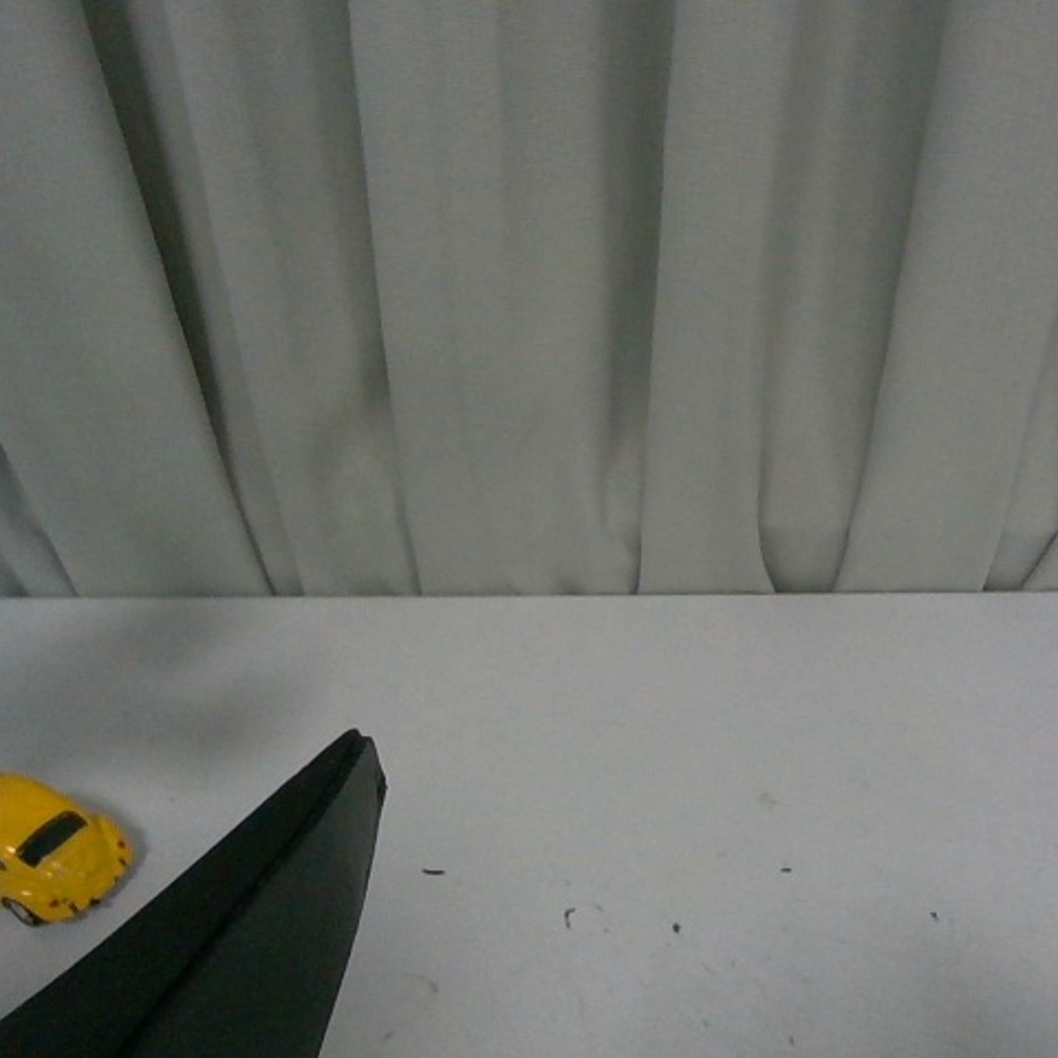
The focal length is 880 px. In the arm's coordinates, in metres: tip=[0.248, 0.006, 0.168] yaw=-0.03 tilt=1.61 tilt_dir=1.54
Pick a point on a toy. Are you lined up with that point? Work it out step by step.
Toy: pixel (3, 838)
Spot straight below the gripper: below the picture
Offset right in the picture ≈ -0.267 m
Offset up in the picture ≈ 0.182 m
Picture right, in the arm's axes = (cos(yaw), sin(yaw)) = (cos(-0.03), sin(-0.03)) = (1.000, -0.030)
Picture up, in the arm's axes = (-sin(yaw), cos(yaw)) = (0.030, 1.000)
Move = offset right · picture right + offset up · picture up = -0.267 · (1.000, -0.030) + 0.182 · (0.030, 1.000) = (-0.262, 0.190) m
Goal = tip + move = (0.248, 0.006) + (-0.262, 0.190) = (-0.014, 0.196) m
Length of the move = √((-0.262)² + 0.190²) = 0.324 m
Lined up (within 0.02 m)? 0.324 ≥ 0.02, so no
